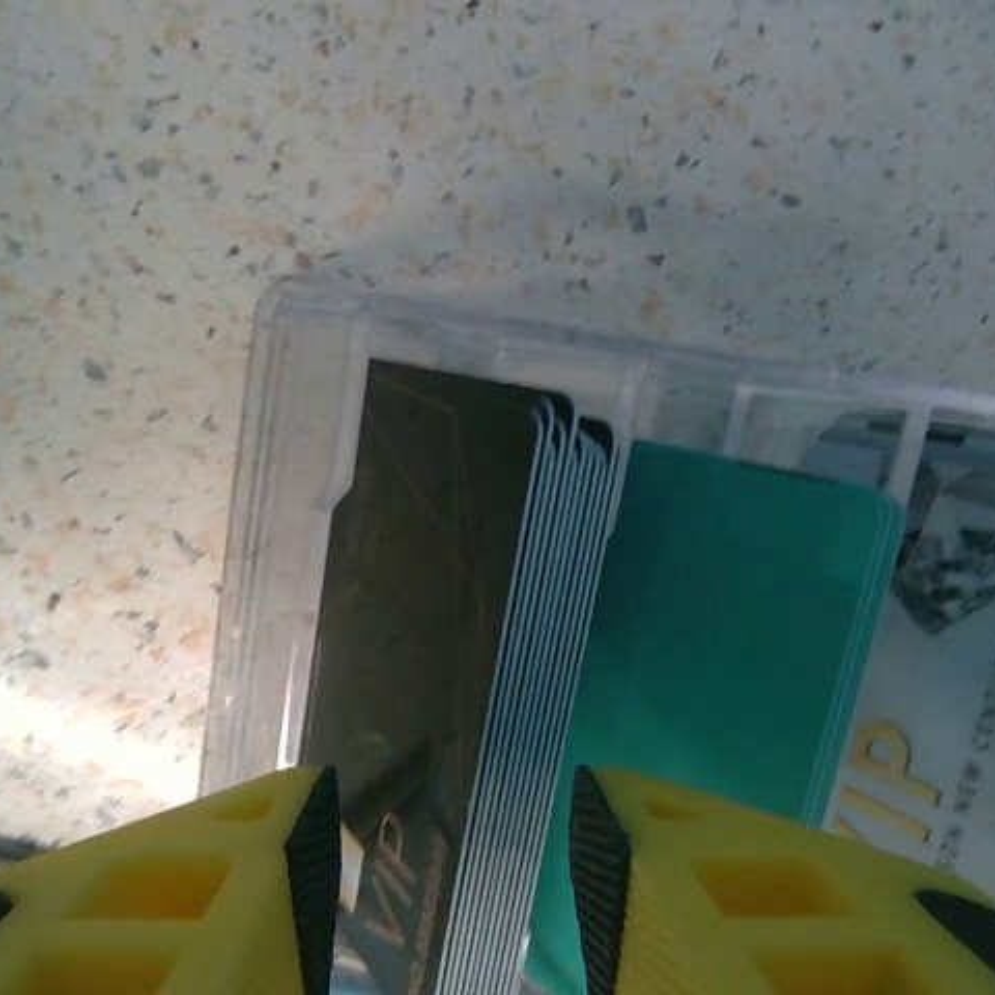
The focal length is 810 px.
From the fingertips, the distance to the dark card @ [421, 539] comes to 33 millimeters.
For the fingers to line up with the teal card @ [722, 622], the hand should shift 35 millimeters to the right.
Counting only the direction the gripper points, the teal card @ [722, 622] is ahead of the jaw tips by 20 millimeters.
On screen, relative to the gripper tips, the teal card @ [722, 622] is higher.
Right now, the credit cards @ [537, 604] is 25 millimeters from the gripper tips.
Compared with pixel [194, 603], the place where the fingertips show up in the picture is lower.
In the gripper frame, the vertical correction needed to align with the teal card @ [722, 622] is 12 millimeters up.
